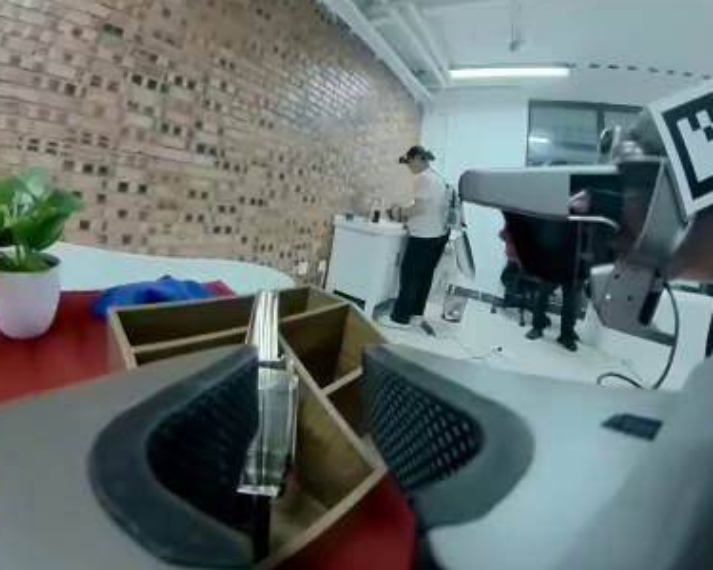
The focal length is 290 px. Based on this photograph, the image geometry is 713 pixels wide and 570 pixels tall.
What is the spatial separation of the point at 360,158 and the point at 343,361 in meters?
2.78

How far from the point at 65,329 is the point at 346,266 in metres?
2.45

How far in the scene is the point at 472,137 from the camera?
3831 mm

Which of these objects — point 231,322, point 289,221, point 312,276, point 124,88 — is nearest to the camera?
point 231,322

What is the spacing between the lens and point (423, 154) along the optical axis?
2.42 meters

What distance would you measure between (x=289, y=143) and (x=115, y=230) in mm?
1308

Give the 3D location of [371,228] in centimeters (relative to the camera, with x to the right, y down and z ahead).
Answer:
(13.9, -48.3, 250.9)

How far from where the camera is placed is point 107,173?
0.94 meters

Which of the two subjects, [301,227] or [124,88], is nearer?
[124,88]

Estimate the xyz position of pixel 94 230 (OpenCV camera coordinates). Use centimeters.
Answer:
(-118.9, -17.5, 98.9)

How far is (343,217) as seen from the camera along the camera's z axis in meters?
2.67

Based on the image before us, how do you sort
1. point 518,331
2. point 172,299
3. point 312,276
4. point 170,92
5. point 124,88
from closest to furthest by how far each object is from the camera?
1. point 172,299
2. point 124,88
3. point 170,92
4. point 312,276
5. point 518,331

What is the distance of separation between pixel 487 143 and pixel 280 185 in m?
3.37

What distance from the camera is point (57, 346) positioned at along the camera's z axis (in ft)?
0.78

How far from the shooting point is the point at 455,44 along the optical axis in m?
2.83

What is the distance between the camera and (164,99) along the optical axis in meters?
1.01

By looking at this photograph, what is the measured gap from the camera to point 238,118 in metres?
1.42

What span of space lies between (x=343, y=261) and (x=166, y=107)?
1.96 m

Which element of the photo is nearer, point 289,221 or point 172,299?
point 172,299

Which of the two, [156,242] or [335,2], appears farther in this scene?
[335,2]

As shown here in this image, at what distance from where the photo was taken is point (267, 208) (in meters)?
1.88

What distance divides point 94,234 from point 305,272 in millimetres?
1682

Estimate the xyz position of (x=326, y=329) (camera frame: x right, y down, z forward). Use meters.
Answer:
(-0.027, 0.042, 0.274)
